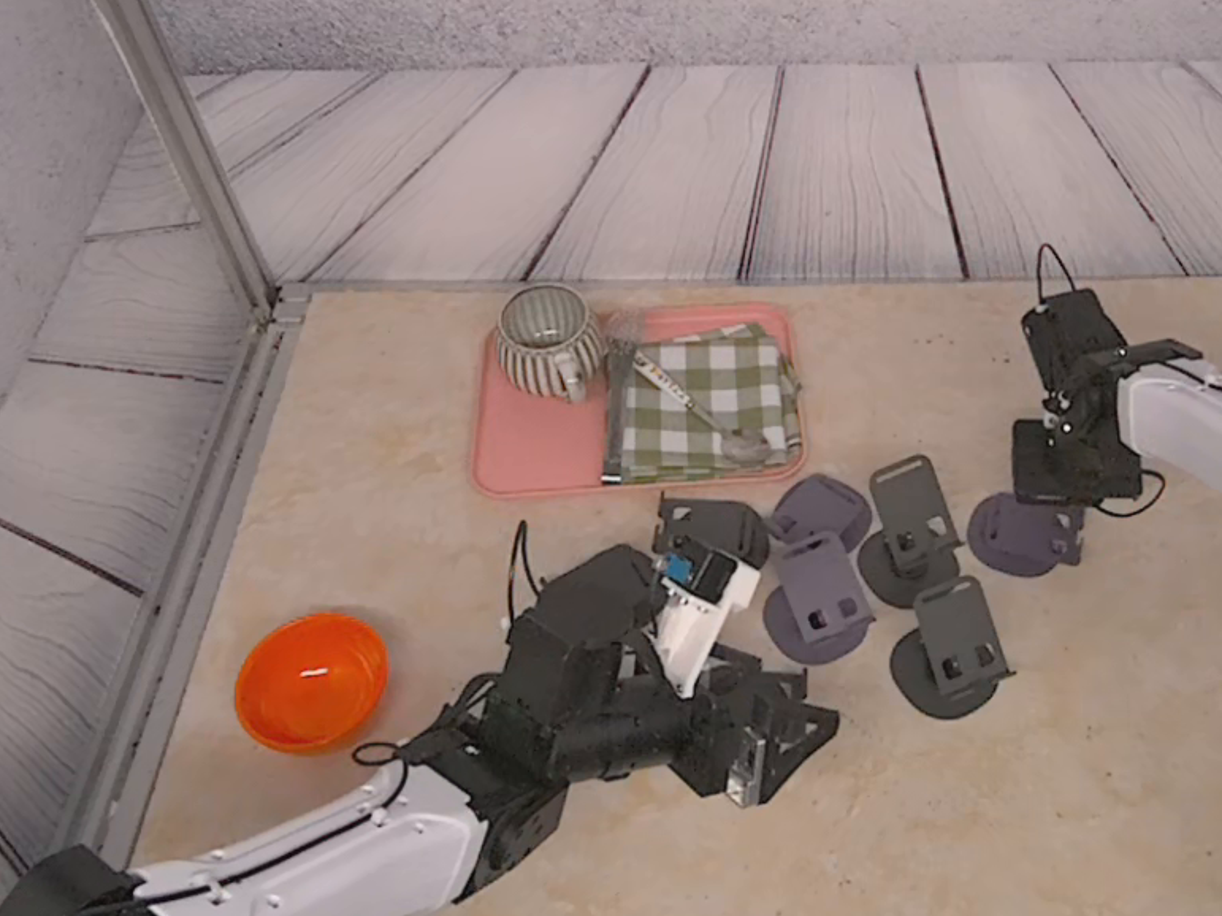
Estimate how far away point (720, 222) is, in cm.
121.9
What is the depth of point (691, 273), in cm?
127.1
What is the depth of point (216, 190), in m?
1.156
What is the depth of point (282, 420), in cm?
114.2
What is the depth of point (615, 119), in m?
1.127
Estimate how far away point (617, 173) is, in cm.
117.3
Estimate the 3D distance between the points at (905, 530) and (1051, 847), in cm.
25.7
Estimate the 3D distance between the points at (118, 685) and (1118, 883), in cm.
81.4
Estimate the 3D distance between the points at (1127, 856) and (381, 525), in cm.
66.5
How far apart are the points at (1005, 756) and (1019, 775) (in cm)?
1.8
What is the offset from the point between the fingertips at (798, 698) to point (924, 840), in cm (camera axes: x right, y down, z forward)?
9.4, 11.9, 5.6
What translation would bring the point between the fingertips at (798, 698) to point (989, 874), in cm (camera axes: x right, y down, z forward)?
13.9, 13.7, 4.0
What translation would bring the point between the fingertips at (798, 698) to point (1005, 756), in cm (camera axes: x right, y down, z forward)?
16.2, 7.1, 9.7
